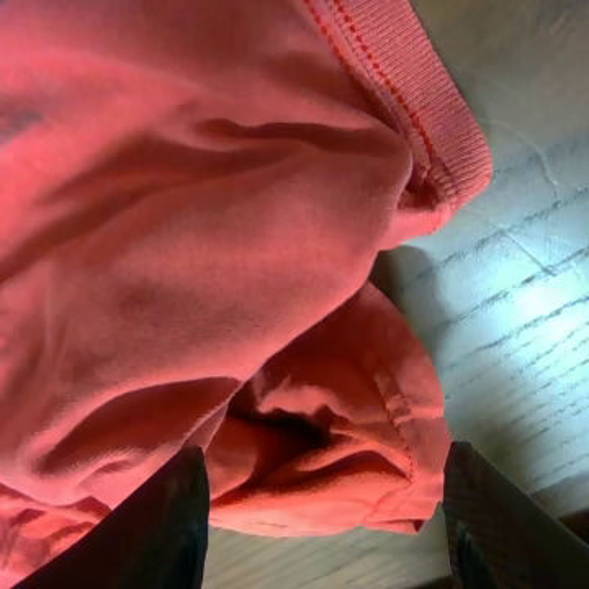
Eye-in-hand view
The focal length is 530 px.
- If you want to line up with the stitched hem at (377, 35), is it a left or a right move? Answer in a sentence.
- With the gripper as reference, the stitched hem at (377, 35) sits to the right.
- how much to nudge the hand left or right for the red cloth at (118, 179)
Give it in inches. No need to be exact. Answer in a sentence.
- Compared with the fingertips, the red cloth at (118, 179) sits off to the side by 2 inches to the left.
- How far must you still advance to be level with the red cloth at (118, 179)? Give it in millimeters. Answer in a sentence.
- Along the gripper's pointing direction, the red cloth at (118, 179) lies ahead of the fingertips by 82 millimeters.
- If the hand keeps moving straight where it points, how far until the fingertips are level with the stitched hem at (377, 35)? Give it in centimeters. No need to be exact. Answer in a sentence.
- The approach-axis offset between the TCP and the stitched hem at (377, 35) is 8 centimeters.
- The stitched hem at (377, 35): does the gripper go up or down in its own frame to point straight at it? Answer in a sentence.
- To aim directly at the stitched hem at (377, 35), the end effector must shift, in its own frame, up.
